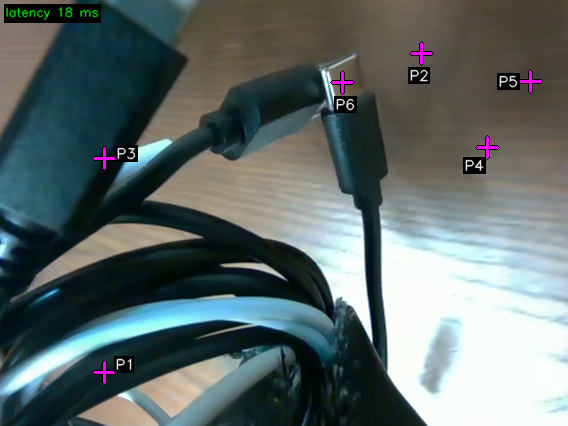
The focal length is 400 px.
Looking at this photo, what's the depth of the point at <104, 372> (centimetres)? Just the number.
8.0
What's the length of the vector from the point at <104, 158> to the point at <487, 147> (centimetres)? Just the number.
13.2
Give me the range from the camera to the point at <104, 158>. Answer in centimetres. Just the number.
6.5
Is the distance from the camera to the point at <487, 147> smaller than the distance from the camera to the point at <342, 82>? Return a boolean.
false
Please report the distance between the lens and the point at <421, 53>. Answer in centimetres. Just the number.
15.0
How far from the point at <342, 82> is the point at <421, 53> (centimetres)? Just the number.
5.6
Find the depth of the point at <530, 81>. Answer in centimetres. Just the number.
13.3
